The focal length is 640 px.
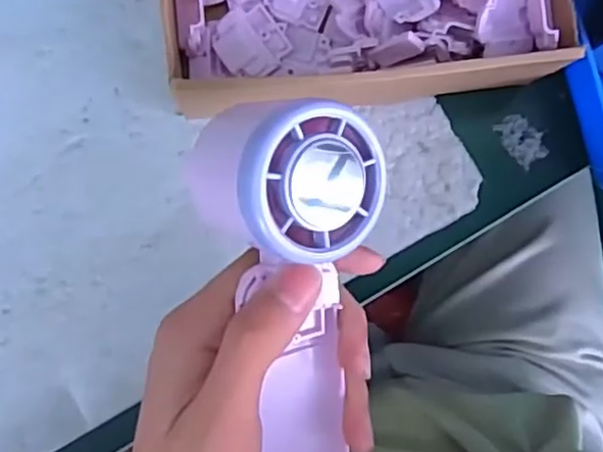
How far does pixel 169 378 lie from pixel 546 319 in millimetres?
365

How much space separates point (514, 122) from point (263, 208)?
0.677ft

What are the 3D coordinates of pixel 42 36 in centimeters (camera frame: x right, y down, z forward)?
(-14.1, -10.5, 35.2)

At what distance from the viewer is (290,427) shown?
266 millimetres

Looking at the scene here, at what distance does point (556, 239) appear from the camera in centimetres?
52.3

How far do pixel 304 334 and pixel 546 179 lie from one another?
182mm

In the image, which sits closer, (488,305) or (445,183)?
(445,183)

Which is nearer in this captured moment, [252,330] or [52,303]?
[252,330]

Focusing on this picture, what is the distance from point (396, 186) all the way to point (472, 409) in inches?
8.35

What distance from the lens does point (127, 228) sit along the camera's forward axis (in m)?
0.356

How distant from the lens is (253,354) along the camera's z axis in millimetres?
222

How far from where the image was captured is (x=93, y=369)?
0.359m

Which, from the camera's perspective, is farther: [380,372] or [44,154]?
[380,372]

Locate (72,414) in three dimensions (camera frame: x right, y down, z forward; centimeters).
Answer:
(-11.5, 9.3, 36.0)

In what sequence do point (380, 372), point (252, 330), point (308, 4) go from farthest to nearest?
point (380, 372), point (308, 4), point (252, 330)

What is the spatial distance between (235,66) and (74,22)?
0.099m

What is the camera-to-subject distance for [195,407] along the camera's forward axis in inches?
9.01

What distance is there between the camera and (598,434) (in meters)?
0.527

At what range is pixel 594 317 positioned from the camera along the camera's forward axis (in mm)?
536

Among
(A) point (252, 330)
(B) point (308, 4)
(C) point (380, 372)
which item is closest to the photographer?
(A) point (252, 330)

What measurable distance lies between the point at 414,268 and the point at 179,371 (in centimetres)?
15.7

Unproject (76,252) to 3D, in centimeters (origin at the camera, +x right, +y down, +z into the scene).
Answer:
(-11.7, 1.2, 35.4)

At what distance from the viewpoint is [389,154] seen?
1.154ft
